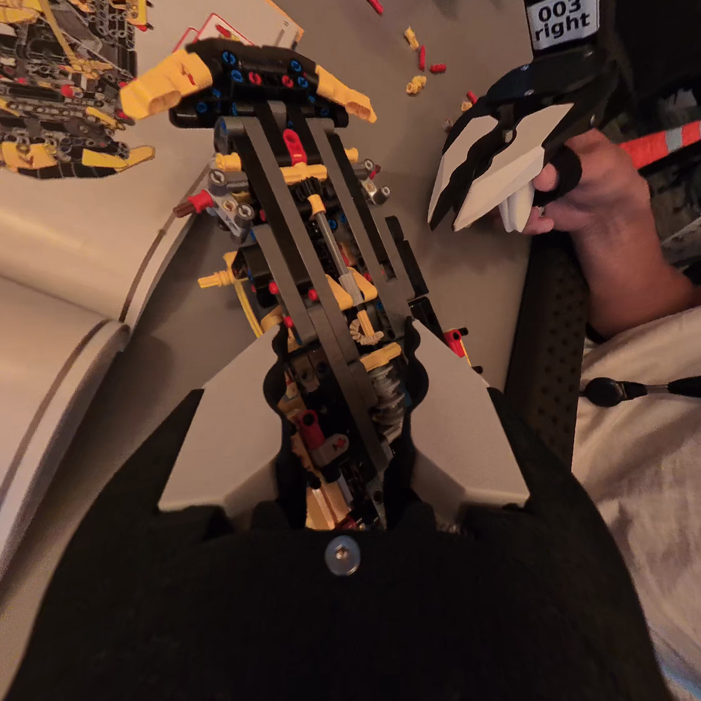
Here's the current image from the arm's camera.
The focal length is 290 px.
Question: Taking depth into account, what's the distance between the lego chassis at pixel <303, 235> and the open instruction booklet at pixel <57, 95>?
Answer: 13.8 centimeters

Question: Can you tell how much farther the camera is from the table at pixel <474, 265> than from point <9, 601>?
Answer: 16.8 centimeters

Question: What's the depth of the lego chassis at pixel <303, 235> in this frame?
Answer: 13.0 centimeters

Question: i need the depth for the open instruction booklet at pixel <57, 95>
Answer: 14.0 centimeters

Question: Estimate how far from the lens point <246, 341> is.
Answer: 17.7 centimeters

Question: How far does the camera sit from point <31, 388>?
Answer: 10.0 centimeters

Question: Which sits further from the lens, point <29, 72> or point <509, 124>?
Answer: point <509, 124>

